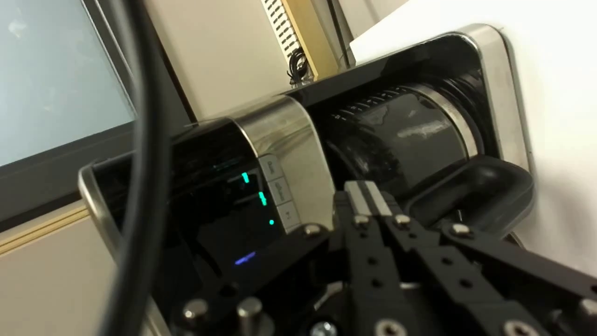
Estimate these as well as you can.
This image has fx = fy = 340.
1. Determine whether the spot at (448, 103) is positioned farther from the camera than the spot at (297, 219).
yes
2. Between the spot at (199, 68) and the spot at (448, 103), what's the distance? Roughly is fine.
44 cm
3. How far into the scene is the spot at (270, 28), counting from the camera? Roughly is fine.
65 cm
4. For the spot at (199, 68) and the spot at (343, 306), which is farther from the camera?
the spot at (199, 68)
